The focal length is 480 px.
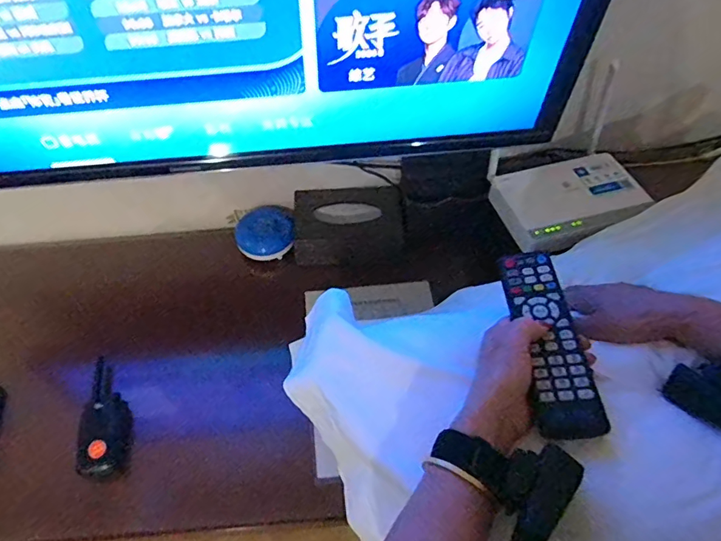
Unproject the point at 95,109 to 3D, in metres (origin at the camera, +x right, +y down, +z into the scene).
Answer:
(-0.305, -0.186, 0.524)

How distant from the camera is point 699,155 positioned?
34.32 inches

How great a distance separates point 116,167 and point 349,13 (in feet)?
1.141

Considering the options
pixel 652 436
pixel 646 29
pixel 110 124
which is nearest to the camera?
pixel 652 436

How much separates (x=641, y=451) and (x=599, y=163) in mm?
539

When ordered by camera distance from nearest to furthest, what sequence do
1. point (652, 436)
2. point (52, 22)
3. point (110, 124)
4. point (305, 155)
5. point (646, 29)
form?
point (652, 436), point (52, 22), point (110, 124), point (305, 155), point (646, 29)

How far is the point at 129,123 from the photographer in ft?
1.791

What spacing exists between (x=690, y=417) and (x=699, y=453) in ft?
0.119

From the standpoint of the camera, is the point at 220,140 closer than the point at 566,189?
Yes

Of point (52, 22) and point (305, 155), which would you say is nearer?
point (52, 22)

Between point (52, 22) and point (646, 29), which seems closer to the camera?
point (52, 22)

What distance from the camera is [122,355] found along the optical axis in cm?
85.0

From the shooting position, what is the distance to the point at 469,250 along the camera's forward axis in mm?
815

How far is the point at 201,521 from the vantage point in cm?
83.4

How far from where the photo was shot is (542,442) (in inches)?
14.88

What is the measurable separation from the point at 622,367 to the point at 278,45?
45.2cm

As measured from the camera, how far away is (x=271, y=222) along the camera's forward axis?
32.69 inches

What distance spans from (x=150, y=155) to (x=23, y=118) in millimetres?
143

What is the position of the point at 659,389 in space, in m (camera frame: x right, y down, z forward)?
(0.250, 0.100, 0.422)

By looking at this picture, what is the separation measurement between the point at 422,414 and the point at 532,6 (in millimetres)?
424

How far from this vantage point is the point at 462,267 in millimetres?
818

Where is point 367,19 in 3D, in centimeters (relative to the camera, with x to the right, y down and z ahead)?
(0.6, -25.7, 49.0)

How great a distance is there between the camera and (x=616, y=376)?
425mm
